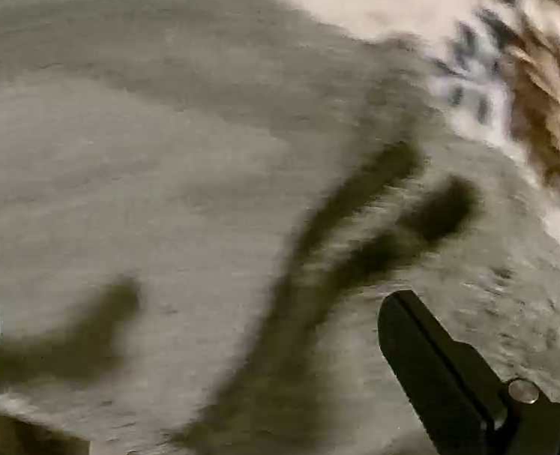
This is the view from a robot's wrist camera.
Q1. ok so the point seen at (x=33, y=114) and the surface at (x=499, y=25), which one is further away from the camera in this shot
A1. the surface at (x=499, y=25)

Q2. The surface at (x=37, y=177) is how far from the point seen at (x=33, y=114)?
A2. 2.8 centimeters

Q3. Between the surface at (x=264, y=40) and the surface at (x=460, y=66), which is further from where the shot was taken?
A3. the surface at (x=460, y=66)

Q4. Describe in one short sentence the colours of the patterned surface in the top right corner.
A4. It is whitish with dark blue and brown markings.

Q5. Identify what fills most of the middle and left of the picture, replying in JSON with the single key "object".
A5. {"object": "grey fabric"}

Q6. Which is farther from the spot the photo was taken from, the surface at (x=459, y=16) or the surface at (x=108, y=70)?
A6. the surface at (x=459, y=16)

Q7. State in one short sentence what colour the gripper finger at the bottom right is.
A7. The gripper finger is black.

